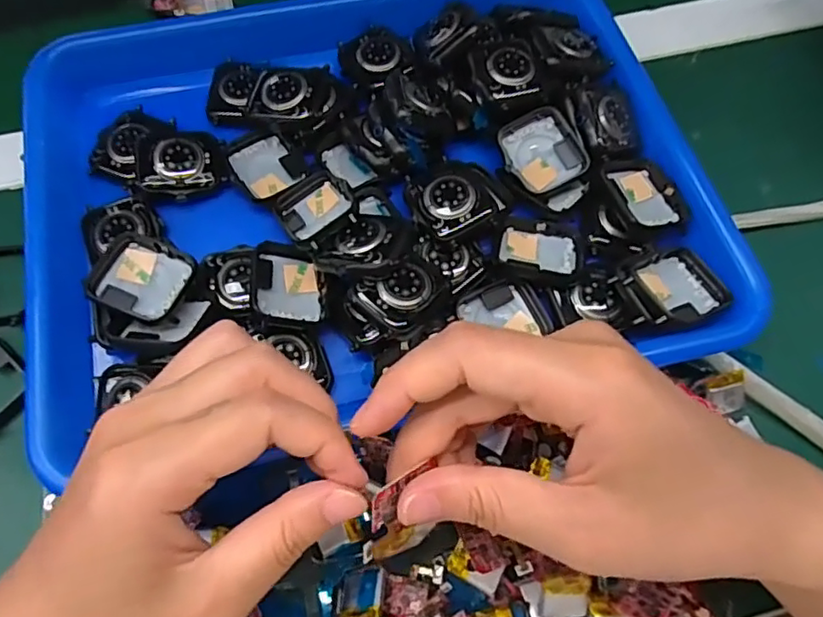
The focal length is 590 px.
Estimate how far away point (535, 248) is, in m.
0.288
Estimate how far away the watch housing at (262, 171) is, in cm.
31.4
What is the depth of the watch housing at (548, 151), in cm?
30.8
